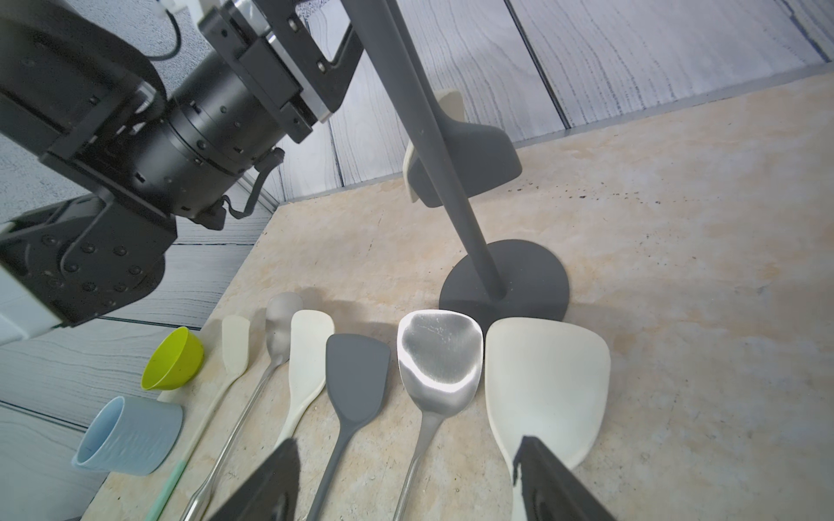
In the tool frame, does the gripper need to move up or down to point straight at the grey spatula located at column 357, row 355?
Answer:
Move the gripper down.
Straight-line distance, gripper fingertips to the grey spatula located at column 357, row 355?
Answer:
Estimated at 23.8 cm.
